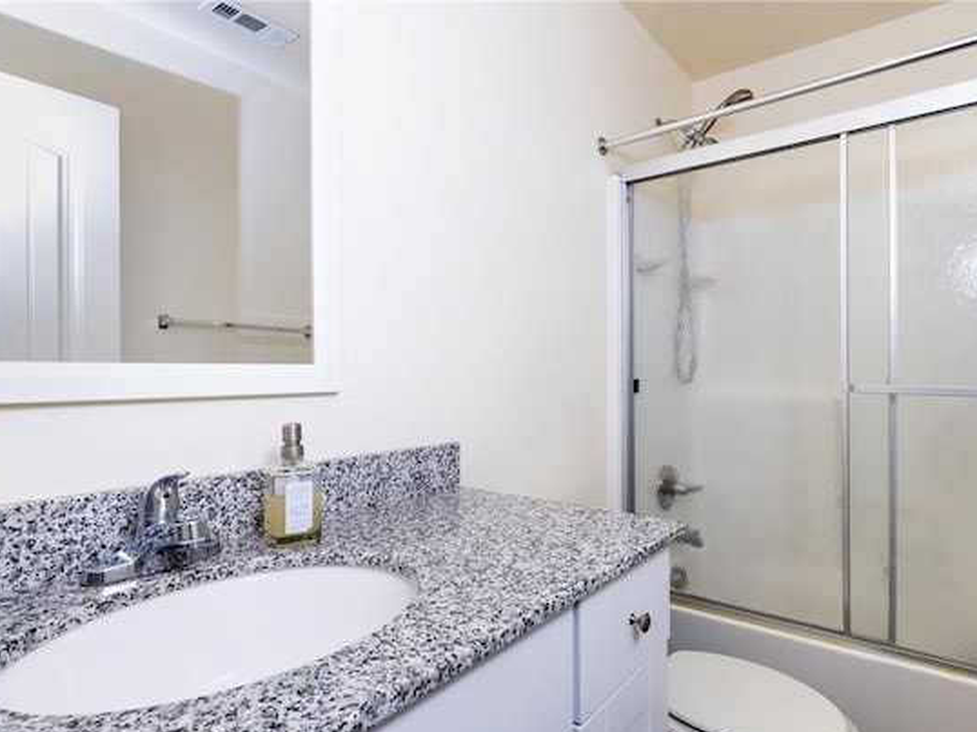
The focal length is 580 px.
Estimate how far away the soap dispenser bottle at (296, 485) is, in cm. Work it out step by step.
Endpoints: (292, 421), (292, 545)
Actual span ~ 17.0 cm
Apparent span = 545 - 421 = 124 px
Distance from the camera = focal length * actual span / apparent span = 580 * 17.0 / 124 = 79.5 cm
